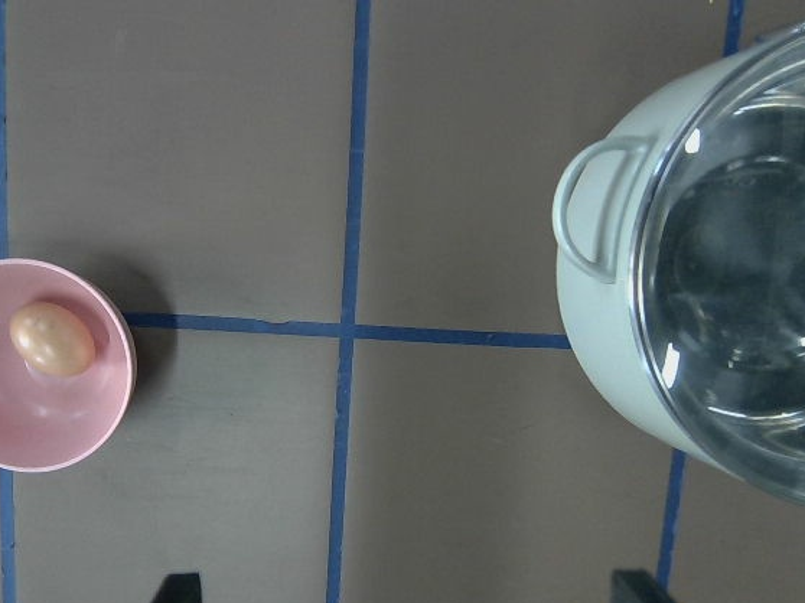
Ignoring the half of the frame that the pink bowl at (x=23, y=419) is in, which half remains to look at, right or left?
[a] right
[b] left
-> a
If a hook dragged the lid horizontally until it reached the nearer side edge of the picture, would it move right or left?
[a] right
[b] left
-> a
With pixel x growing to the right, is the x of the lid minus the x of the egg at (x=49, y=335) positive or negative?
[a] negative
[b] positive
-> b
